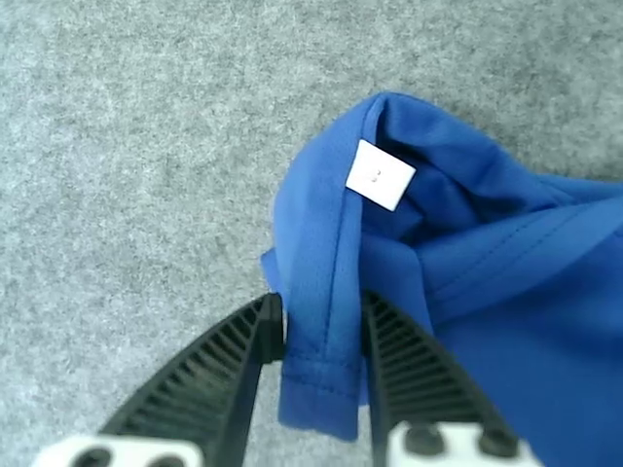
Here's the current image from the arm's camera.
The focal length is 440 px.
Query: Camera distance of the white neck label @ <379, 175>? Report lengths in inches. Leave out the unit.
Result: 5.0
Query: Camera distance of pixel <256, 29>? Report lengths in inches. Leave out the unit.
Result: 7.3
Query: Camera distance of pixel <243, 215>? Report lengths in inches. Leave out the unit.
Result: 7.1
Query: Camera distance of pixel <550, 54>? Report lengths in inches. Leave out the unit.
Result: 6.7
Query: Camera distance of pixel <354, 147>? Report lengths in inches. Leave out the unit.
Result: 5.0
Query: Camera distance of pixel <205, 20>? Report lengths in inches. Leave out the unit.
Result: 7.4
